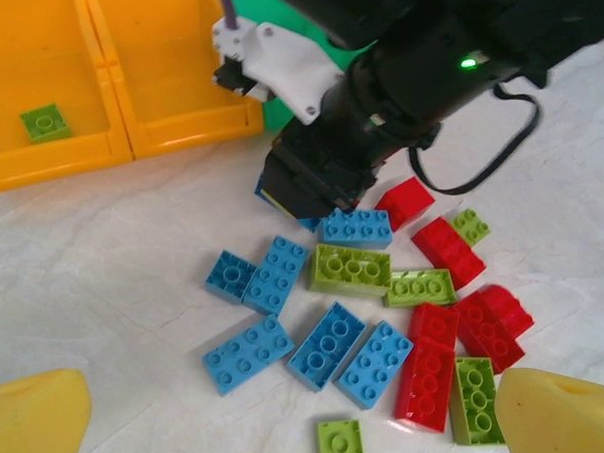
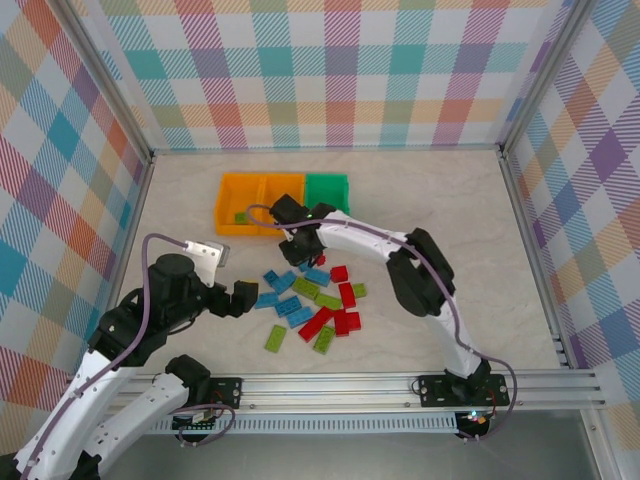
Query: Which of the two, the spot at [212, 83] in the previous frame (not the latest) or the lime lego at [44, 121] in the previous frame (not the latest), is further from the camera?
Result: Measured from the camera, the farther of the spot at [212, 83] in the previous frame (not the latest) and the lime lego at [44, 121] in the previous frame (not the latest) is the spot at [212, 83] in the previous frame (not the latest).
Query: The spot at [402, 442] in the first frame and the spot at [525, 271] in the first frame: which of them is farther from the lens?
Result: From the camera's viewpoint, the farther of the spot at [402, 442] in the first frame and the spot at [525, 271] in the first frame is the spot at [525, 271] in the first frame.
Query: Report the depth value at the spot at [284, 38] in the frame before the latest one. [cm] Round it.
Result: The distance from the camera to the spot at [284, 38] in the frame before the latest one is 26 cm.
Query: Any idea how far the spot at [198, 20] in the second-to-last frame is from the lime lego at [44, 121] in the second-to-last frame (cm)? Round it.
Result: The vector from the spot at [198, 20] in the second-to-last frame to the lime lego at [44, 121] in the second-to-last frame has a length of 20 cm.
